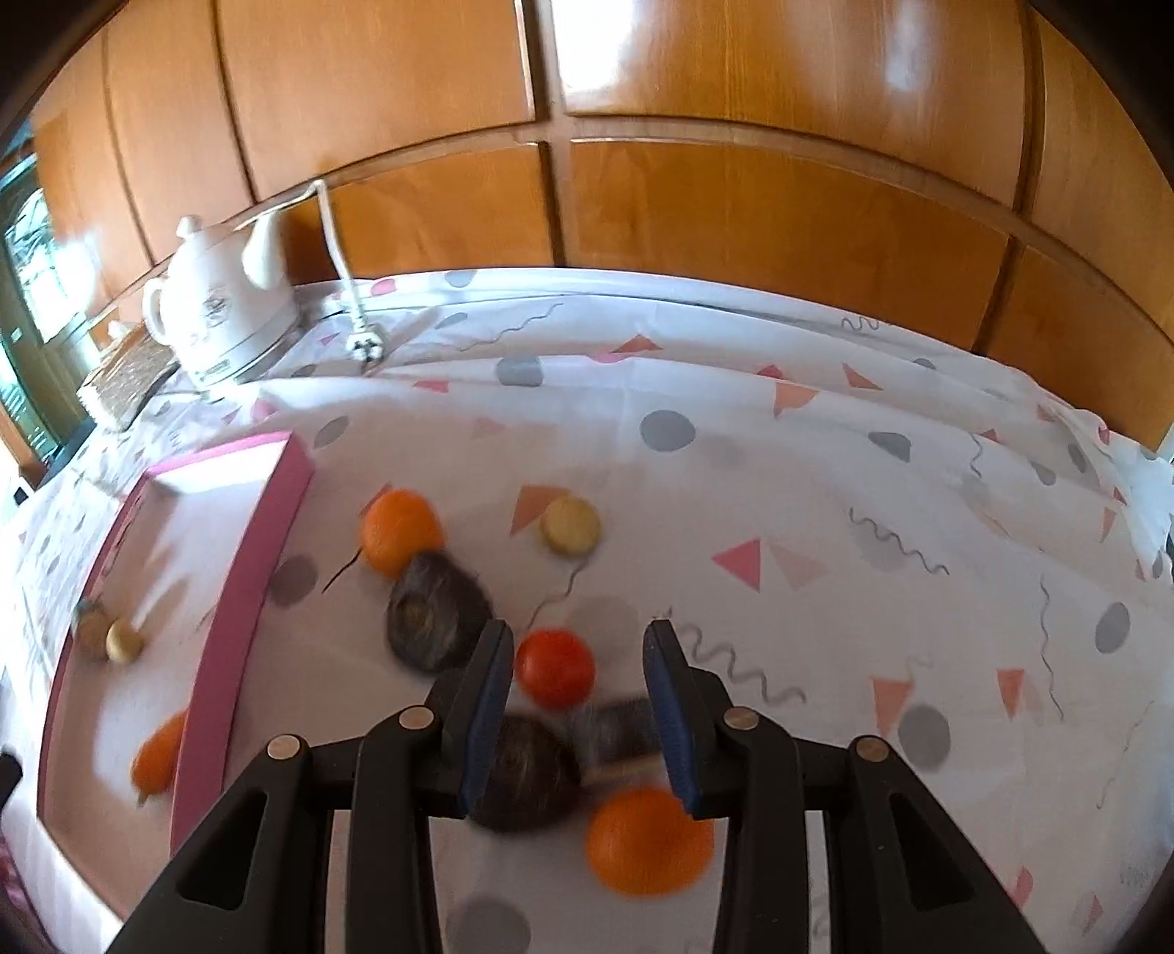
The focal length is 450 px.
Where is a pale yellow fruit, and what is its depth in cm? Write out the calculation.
Pixel: (571, 525)
Endpoints: (545, 510), (597, 545)
Apparent size = √((597 − 545)² + (545 − 510)²) = 63 px
True size ≈ 2.8 cm
Depth = focal length × true size ÷ apparent size = 450 × 2.8 ÷ 63 = 20.0 cm
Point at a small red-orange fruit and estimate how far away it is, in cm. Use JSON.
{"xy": [554, 667], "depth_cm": 15.0}
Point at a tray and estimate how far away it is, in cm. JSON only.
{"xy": [242, 587], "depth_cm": 17.3}
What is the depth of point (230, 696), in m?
0.150
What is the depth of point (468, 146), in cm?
28.1
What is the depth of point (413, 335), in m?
0.350
